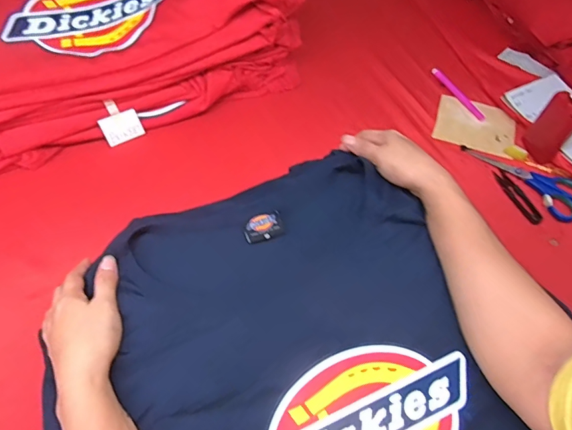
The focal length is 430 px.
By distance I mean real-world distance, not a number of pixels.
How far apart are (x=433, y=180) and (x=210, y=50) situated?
14.56 inches

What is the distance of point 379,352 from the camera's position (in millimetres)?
403

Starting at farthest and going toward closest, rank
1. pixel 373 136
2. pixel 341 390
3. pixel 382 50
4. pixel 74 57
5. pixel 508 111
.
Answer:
1. pixel 382 50
2. pixel 508 111
3. pixel 74 57
4. pixel 373 136
5. pixel 341 390

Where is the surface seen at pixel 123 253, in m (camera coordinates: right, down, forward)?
(-0.166, 0.039, 0.441)

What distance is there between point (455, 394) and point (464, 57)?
61.0 centimetres

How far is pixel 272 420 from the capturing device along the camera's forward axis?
37.1 centimetres

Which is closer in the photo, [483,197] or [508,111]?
[483,197]

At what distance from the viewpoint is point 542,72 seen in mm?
762

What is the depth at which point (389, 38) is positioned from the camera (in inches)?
30.69

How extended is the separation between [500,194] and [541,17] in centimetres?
36.3

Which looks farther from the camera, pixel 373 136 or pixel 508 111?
pixel 508 111

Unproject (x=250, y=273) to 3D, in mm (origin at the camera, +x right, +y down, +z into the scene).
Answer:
(-34, 56, 415)

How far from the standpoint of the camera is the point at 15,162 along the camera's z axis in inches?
23.14

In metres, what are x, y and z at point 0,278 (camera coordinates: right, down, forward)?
(-0.347, 0.077, 0.527)

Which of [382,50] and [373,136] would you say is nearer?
[373,136]

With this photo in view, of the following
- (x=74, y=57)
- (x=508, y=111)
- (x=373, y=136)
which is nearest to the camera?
(x=373, y=136)

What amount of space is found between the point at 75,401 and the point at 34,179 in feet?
1.185

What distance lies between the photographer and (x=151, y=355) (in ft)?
1.270

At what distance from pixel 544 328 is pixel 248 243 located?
0.283 meters

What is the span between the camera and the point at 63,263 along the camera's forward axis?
546 millimetres

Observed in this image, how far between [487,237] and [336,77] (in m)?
0.419

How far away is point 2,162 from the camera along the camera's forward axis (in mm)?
585

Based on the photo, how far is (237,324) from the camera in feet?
1.290
